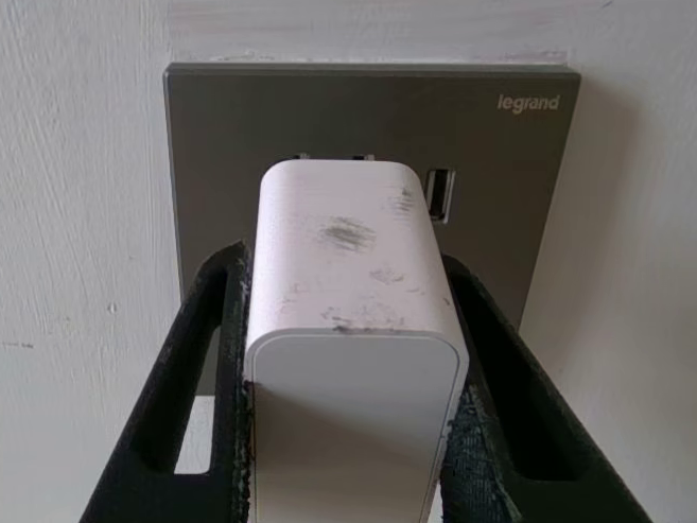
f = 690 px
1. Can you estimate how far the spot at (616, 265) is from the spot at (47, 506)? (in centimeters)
~18.3 centimeters.
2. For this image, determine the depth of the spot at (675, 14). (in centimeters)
~14.8 centimeters.
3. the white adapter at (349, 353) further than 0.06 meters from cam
Yes.
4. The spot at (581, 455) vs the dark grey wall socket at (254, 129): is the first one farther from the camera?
No.
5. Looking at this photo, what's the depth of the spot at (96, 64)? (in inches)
~5.5 inches.
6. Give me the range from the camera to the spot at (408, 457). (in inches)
~3.9 inches.
